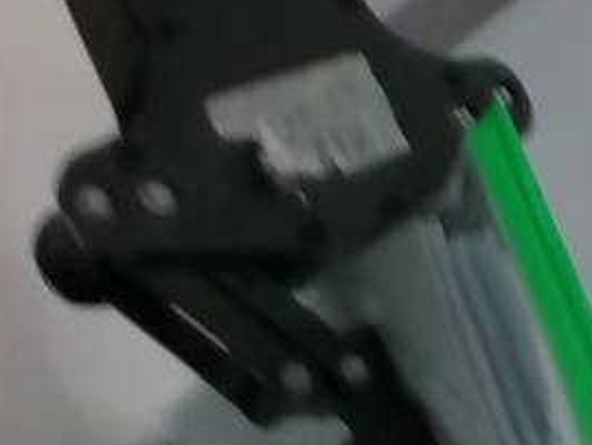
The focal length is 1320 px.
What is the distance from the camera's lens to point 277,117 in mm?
197

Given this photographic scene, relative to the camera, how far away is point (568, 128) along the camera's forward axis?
2.417ft

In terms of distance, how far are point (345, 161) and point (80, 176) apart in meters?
0.038

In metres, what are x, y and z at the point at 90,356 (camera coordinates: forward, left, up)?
(0.338, 0.050, -0.033)

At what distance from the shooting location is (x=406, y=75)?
0.673 ft

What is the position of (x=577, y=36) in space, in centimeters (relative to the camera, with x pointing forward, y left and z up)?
(77.7, -16.6, 11.1)

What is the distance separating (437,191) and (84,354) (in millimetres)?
162

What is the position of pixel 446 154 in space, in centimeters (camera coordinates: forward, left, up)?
(19.9, -2.2, 1.0)

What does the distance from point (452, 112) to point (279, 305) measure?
4.1 cm

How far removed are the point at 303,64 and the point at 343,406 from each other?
0.052m

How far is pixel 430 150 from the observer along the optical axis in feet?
0.652

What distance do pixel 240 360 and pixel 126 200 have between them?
2.7cm

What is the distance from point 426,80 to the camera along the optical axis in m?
0.206

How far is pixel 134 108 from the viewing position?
0.197 m

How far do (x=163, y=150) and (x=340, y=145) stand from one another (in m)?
0.026

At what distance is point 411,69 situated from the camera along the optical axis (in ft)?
0.676

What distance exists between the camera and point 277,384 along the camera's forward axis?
0.189 metres

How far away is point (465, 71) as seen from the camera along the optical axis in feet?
0.684
